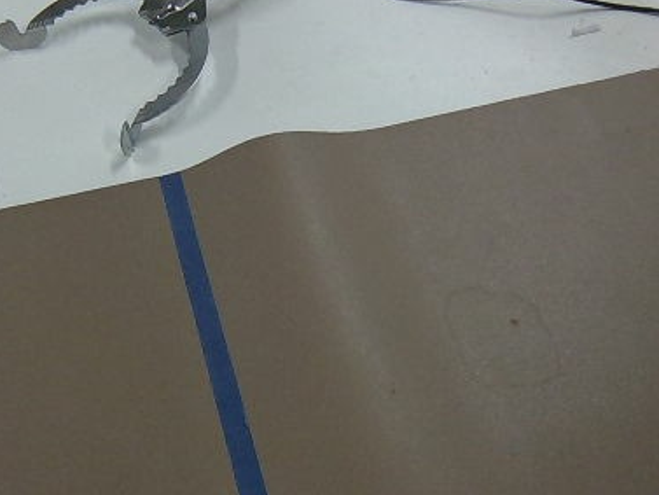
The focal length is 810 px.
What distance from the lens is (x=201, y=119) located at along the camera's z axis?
1.787 ft

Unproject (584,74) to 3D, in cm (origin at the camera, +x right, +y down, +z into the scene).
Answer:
(17.5, -11.8, 58.5)

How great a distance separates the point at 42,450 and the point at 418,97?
1.189 ft

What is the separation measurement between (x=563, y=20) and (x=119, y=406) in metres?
0.456

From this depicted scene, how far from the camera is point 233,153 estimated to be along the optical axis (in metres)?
0.383

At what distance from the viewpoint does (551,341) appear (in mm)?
333

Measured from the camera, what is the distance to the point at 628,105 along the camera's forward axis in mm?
412

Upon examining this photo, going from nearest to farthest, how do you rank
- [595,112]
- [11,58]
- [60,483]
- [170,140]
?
1. [60,483]
2. [595,112]
3. [170,140]
4. [11,58]

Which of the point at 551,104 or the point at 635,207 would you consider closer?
the point at 635,207

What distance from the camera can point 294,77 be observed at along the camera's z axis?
0.571 meters

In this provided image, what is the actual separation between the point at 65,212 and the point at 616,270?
0.242 metres

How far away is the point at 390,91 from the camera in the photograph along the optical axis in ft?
1.859

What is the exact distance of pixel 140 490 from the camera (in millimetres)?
290

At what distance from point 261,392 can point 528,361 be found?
0.352 feet

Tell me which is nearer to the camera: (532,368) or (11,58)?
(532,368)

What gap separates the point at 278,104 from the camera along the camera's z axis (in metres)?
0.556

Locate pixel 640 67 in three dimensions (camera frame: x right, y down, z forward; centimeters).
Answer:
(21.4, -12.4, 59.0)

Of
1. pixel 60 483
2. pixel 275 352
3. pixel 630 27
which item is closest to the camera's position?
pixel 60 483

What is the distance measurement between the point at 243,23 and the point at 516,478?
41.2 cm

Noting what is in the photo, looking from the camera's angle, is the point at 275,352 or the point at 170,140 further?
the point at 170,140

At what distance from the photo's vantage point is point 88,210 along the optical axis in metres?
0.364

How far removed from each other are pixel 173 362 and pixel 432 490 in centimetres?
11.2

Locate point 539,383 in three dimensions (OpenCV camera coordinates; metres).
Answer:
(0.082, 0.054, 0.322)
